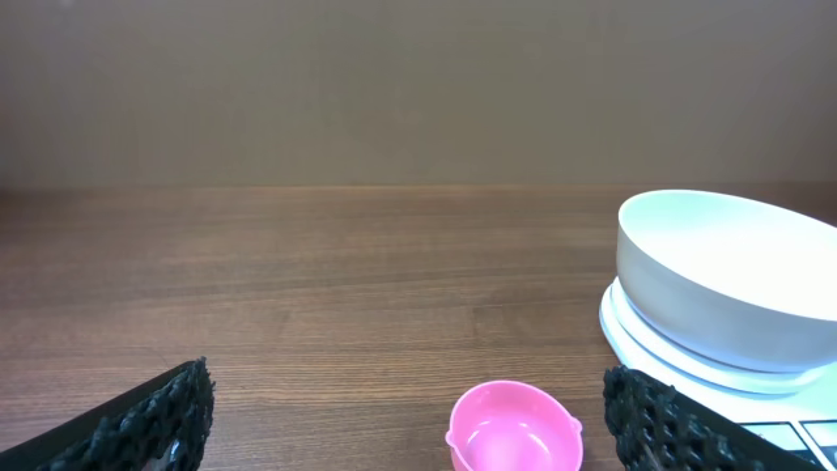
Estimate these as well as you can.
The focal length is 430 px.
Suppose someone pokes the bowl @ column 727, row 259 so it slides left in the picture; does it go away from the centre or toward the centre of the frame?
Options: away from the centre | toward the centre
=> toward the centre
Which half of the frame is the worse place to drop a tool that must not touch the bowl @ column 727, row 259, right or left?
Options: right | left
=> right
